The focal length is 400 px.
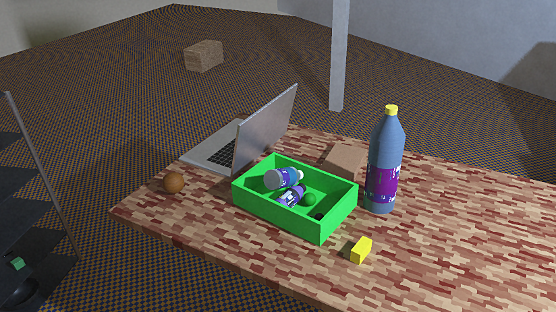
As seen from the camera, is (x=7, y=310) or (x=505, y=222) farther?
(x=7, y=310)

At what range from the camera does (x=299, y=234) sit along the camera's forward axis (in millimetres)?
1041

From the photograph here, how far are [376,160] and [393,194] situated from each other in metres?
0.128

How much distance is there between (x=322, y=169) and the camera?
1.251 meters

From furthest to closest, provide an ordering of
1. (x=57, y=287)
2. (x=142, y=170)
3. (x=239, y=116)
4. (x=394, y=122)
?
(x=142, y=170), (x=57, y=287), (x=239, y=116), (x=394, y=122)

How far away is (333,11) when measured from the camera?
2.756m

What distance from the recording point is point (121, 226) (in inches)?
83.05

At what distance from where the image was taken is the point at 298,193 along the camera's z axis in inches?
44.42

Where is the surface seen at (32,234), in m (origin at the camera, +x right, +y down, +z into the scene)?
(-1.124, 0.359, 1.823)

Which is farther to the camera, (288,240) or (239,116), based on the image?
(239,116)

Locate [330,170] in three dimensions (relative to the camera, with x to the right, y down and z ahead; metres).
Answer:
(0.165, 0.045, 1.246)

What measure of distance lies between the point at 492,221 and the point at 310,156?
58.7 cm

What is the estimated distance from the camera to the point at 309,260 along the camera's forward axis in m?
0.976

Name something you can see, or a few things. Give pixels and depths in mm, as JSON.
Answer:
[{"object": "ball", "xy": [173, 182], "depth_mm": 1177}, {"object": "bottle", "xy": [384, 163], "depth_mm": 1016}]

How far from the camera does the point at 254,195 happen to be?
108.8 cm

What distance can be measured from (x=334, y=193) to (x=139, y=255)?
1200mm

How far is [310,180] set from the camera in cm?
120.4

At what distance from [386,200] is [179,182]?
0.602 m
